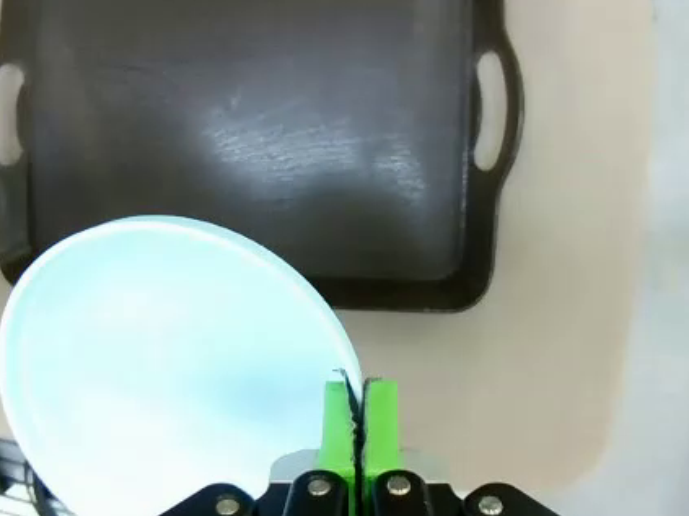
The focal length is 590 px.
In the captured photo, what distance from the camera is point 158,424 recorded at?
17.8cm

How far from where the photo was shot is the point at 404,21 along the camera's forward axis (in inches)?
15.95

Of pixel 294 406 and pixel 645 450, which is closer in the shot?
pixel 294 406

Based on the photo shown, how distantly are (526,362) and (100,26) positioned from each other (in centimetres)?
42.8

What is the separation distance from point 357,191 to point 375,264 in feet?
0.182

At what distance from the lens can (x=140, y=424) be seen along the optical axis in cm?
17.8

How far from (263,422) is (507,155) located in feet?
0.915

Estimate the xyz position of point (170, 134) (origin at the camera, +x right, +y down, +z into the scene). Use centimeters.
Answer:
(-13.2, -9.3, 42.8)

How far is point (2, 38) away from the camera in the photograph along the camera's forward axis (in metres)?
0.403

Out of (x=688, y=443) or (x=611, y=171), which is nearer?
(x=611, y=171)

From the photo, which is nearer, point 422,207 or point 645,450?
point 422,207

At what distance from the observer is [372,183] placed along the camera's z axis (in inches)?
16.78

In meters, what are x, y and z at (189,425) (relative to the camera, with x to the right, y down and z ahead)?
(-0.049, 0.053, 0.178)

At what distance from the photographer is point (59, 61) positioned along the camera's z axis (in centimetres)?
42.3

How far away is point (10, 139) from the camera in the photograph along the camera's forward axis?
17.36 inches

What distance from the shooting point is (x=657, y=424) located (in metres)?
1.401

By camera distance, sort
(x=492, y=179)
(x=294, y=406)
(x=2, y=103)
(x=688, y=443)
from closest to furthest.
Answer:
1. (x=294, y=406)
2. (x=492, y=179)
3. (x=2, y=103)
4. (x=688, y=443)

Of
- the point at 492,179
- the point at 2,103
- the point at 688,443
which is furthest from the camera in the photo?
the point at 688,443

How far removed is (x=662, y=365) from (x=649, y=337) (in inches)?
3.67

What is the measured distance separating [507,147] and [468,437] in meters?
0.231

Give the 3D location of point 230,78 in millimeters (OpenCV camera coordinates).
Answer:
(-84, -132, 419)

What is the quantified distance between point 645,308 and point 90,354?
144.8 centimetres

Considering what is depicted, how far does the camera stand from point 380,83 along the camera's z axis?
1.358 feet
